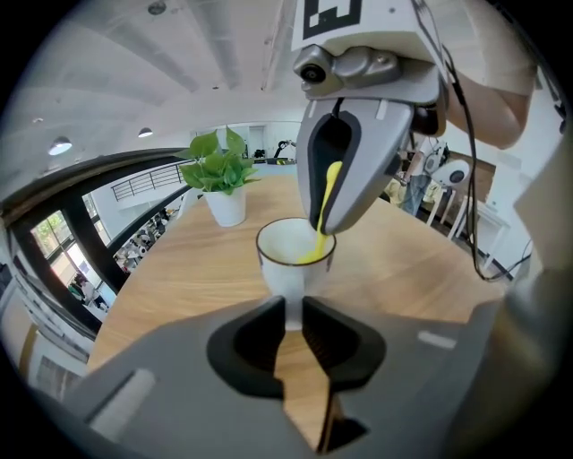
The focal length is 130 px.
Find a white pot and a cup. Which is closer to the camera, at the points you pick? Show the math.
White pot: pixel (227, 209), depth: about 30.5 cm
Cup: pixel (283, 241), depth: about 15.4 cm
Depths: 15.4 < 30.5
Answer: cup
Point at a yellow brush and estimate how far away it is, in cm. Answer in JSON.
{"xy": [313, 255], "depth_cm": 13.0}
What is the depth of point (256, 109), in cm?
394.5
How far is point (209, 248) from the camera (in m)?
0.261
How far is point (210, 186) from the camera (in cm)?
26.5
